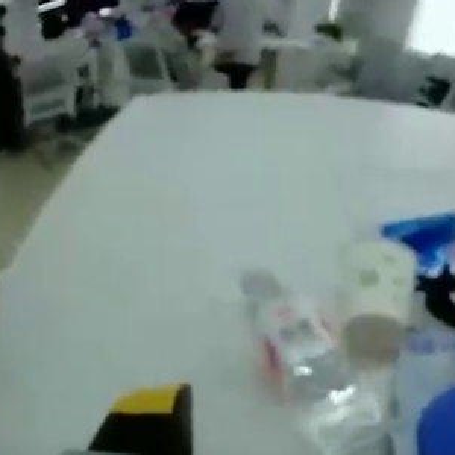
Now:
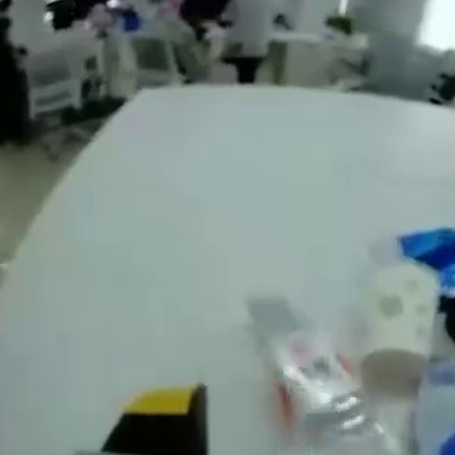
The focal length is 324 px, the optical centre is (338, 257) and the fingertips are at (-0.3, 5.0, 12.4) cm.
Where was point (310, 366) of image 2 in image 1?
[294, 327]
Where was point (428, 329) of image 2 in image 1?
[405, 299]
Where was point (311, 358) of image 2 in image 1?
[295, 319]
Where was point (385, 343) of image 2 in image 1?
[364, 309]
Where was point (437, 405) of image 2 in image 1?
[417, 372]
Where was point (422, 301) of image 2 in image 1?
[399, 273]
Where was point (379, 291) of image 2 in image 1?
[358, 265]
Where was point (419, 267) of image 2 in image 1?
[396, 245]
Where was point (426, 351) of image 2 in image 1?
[403, 317]
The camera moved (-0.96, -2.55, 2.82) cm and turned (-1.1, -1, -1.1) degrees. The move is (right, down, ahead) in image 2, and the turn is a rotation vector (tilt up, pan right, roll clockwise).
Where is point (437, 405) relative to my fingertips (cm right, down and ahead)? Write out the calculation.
Match in image 1: (417, 372)
Lens distortion: too large to triangulate
Depth: about 22.9 cm
Right of the camera: about 7.9 cm
Down from the camera: about 11.7 cm
Offset = (right, down, depth) - fingertips = (7.9, 11.7, 22.9) - (-0.3, 5.0, 12.4) = (8.2, 6.7, 10.5) cm
Would closing now pinch that exact spot? no
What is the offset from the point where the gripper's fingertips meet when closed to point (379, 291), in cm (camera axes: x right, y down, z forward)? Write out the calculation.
Match in image 1: (358, 265)
Lens distortion: small
Without the rotation = (358, 265) rotated by (1.1, 1, 1.1) degrees = (364, 259)
Disparity in y = 259 - 291 = -32 px
Pixels from centre = 259 - 257 = 2 px
Depth = (focal length * move down - pixels from centre * move ahead) / disparity = (324 * (-2.55) - 2 * 2.82) / (-32) = (-826.2 - 5.64) / (-32) = -831.84 / (-32) = 26.0 cm
Right of the camera = (x - centre x) * depth / focal length = (379 - 338) * 26.0 / 324 = 3.3 cm
Down from the camera = (y - centre y) * depth / focal length = (291 - 257) * 26.0 / 324 = 2.7 cm
Offset = (right, down, depth) - fingertips = (3.3, 2.7, 26.0) - (-0.3, 5.0, 12.4) = (3.6, -2.3, 13.6) cm
Would closing now pinch that exact spot? no
